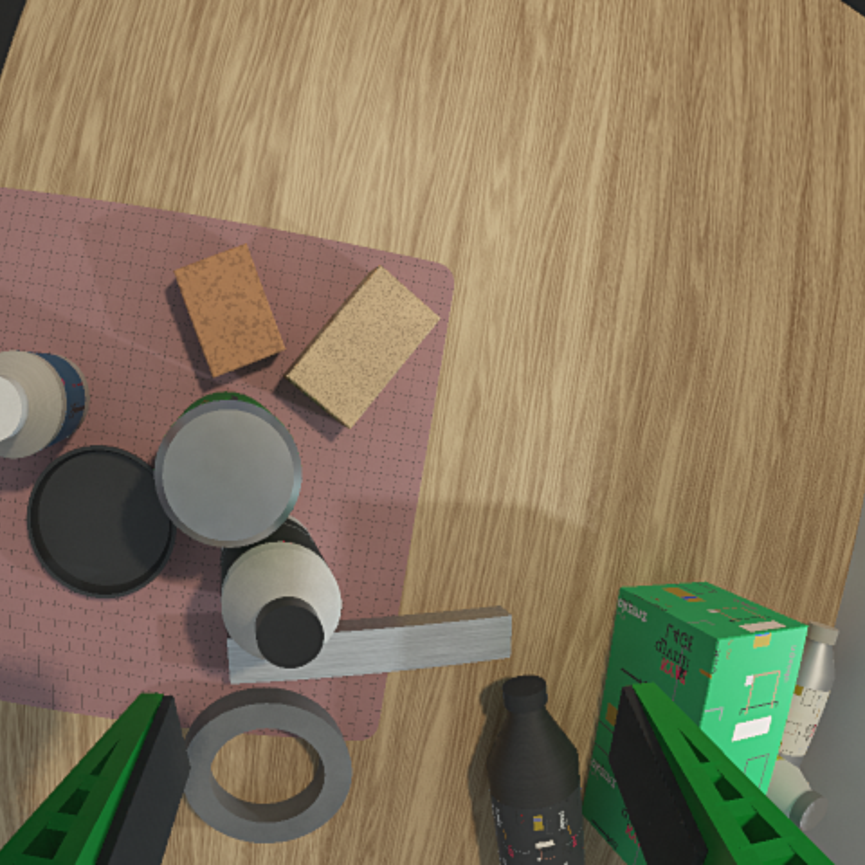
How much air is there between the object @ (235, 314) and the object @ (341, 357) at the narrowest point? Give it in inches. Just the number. 0.4
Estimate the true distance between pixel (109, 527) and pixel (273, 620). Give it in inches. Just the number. 6.4
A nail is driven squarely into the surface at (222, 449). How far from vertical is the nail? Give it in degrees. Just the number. 0
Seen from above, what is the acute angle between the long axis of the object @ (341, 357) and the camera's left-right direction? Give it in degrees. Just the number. 50
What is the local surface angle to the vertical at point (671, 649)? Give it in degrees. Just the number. 0
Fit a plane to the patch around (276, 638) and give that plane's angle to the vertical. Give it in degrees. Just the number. 90
